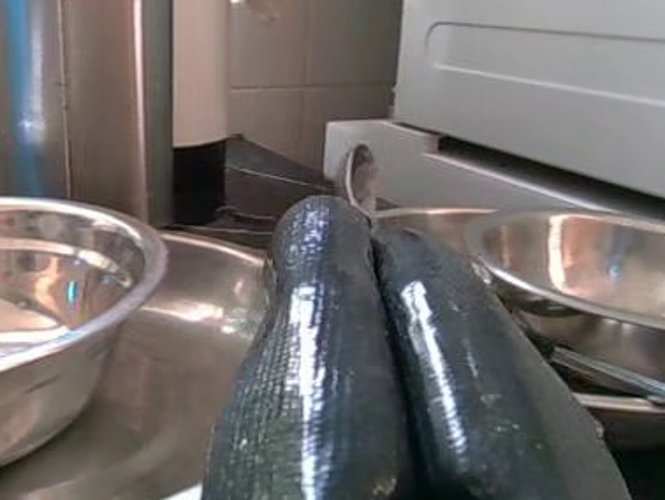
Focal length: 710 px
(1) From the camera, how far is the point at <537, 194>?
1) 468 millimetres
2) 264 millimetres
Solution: 1) 468 millimetres
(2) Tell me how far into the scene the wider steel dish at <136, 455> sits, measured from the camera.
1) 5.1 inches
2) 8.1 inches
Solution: 2) 8.1 inches
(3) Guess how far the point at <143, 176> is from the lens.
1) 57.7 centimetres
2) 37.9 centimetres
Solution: 2) 37.9 centimetres
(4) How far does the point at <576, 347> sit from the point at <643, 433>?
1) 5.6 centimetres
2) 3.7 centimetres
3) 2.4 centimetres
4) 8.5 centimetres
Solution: 2) 3.7 centimetres
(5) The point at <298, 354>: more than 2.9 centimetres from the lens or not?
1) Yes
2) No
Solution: 1) Yes
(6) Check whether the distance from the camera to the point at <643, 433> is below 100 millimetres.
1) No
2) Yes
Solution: 1) No
